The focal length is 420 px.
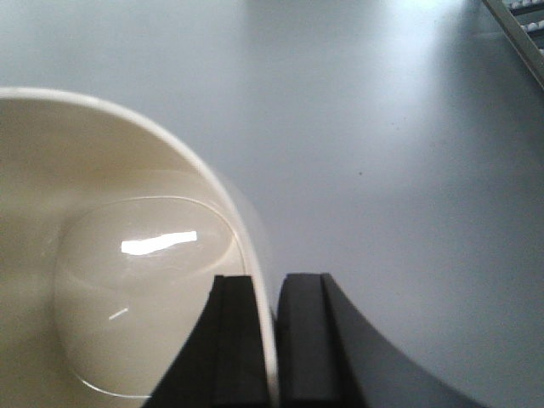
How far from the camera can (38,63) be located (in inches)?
82.06

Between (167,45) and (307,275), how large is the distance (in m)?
2.090

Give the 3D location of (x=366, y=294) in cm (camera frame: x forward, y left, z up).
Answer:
(111.1, -25.1, -27.8)

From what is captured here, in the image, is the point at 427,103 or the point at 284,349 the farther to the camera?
the point at 427,103

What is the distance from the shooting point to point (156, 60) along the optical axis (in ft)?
6.387

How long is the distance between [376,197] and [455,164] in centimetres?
27.7

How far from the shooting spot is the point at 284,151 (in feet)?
4.846

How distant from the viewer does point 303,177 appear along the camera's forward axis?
1.392m

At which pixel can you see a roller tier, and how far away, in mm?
(523, 25), 1426 mm

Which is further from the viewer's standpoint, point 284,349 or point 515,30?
point 515,30

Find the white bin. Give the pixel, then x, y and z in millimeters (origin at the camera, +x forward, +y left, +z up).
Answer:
(111, 255), at (176, 67, -28)

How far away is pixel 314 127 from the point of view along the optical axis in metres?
1.526

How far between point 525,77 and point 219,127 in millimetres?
1113

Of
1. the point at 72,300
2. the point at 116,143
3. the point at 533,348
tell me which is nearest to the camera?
the point at 116,143

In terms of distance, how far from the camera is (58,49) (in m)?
2.138

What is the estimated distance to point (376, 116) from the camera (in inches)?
59.67

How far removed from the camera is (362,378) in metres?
0.071

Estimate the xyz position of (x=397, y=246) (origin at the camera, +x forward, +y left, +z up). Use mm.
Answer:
(1183, -353, -162)

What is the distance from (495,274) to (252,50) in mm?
1333
